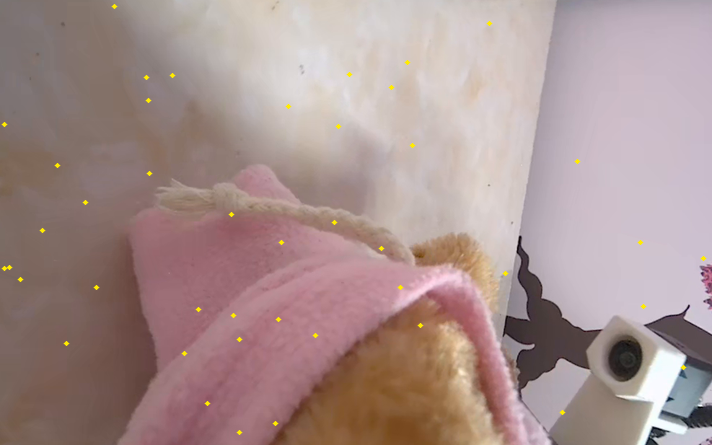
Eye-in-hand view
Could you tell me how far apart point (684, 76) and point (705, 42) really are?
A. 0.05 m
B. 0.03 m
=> A
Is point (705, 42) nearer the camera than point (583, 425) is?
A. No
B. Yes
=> A
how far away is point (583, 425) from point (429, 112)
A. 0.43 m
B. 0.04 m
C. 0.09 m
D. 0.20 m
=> D
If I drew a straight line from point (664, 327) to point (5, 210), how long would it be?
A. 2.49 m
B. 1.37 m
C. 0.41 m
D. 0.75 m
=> D
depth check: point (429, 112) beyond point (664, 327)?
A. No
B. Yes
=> A
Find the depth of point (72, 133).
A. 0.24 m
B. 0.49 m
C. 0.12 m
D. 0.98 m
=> C
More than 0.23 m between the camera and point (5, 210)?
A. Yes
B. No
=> B
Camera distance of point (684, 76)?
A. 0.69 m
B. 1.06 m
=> A
